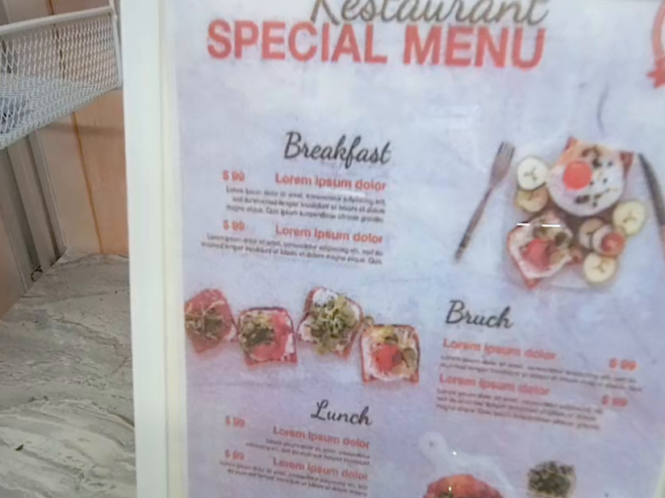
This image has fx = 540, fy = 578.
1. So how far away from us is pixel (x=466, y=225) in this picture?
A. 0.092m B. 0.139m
B
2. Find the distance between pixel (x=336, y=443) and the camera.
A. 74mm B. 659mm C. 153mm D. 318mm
C
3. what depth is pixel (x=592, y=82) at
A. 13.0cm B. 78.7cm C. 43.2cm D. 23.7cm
A
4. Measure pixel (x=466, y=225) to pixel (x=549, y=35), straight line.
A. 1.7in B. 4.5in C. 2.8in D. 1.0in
A
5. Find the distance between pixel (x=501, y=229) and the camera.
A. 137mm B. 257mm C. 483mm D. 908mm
A
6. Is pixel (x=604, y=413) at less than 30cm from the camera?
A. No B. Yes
B
